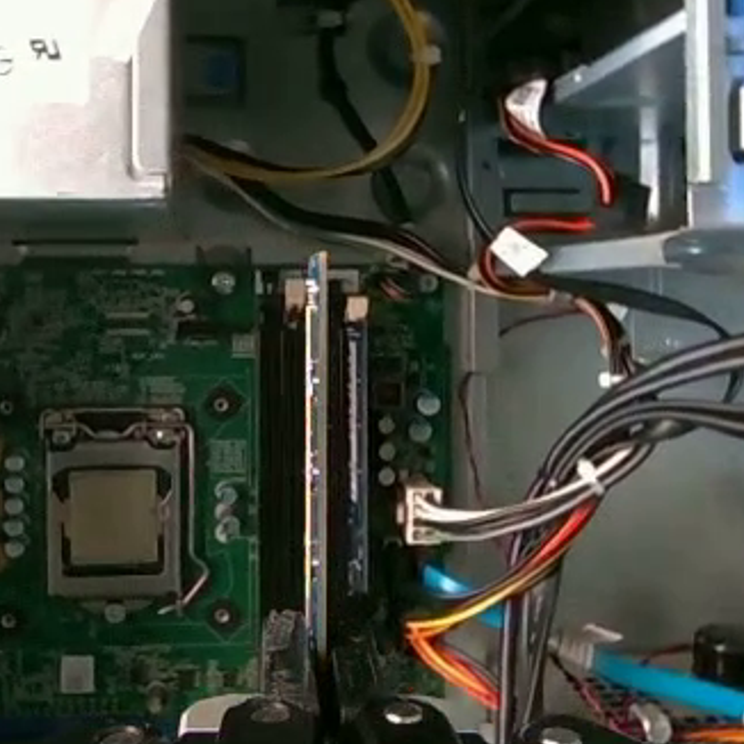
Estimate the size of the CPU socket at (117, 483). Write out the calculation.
Real size: about 6.6 cm
Opposite edges: (117, 409), (117, 599)
Size in the image = 599 - 409 = 190 px
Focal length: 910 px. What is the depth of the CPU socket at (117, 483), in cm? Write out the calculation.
Depth = focal length * real size / size in the image = 910 * 6.6 / 190 = 31.6 cm
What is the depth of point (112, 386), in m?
0.319
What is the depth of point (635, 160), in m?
0.339
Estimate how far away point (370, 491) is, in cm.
31.5
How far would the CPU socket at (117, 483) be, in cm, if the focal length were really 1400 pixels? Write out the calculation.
Depth = focal length * real size / size in the image = 1400 * 6.6 / 190 = 48.6 cm
